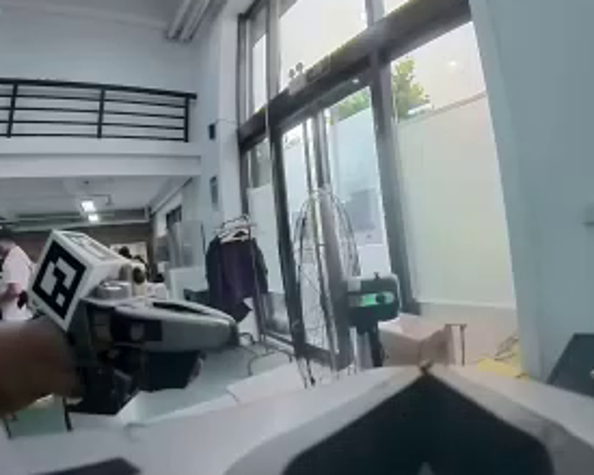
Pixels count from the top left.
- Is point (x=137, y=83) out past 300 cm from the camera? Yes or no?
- yes
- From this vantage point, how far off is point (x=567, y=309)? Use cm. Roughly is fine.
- 98 cm
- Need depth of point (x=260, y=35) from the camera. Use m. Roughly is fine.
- 4.00 m
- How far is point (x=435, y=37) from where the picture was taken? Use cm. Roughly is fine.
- 175 cm
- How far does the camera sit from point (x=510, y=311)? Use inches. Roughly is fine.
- 60 in
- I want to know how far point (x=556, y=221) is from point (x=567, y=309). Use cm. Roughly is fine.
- 38 cm
